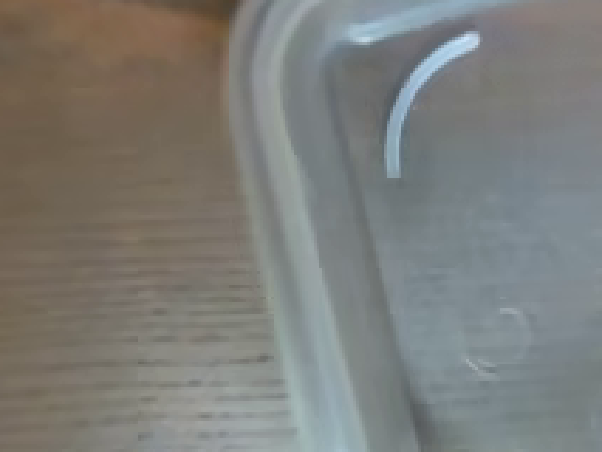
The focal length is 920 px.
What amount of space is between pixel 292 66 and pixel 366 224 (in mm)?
41

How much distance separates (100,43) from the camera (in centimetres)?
21.5

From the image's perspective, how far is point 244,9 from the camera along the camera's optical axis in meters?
0.213

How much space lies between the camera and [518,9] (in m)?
0.210

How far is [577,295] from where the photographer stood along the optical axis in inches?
8.75

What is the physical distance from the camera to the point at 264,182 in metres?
0.219

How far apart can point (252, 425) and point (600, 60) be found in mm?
123

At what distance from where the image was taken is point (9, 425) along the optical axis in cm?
23.2

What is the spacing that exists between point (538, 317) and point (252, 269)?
0.071 m

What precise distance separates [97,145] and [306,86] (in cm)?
5.0

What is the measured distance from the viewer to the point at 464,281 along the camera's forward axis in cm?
22.2

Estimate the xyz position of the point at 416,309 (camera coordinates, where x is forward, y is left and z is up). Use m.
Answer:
(0.224, -0.029, -0.020)

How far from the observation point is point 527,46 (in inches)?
8.33

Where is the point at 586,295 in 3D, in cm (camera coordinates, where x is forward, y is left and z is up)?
(22.2, -7.1, -1.7)

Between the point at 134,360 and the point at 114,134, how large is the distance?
0.054m

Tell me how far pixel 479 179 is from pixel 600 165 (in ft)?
0.098

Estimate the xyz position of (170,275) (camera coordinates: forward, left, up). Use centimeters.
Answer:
(22.4, 3.0, -1.2)

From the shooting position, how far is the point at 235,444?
232mm
